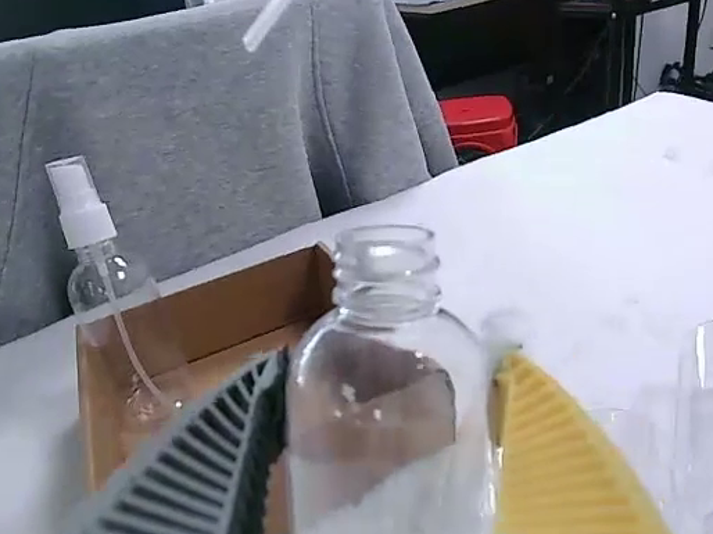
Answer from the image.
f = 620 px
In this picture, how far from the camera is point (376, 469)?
11.9 centimetres
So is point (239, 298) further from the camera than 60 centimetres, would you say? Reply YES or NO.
NO
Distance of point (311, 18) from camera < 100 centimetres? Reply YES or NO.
YES
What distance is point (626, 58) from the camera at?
195.9 centimetres
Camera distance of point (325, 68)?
59.7 centimetres
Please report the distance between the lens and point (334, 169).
64.9 centimetres
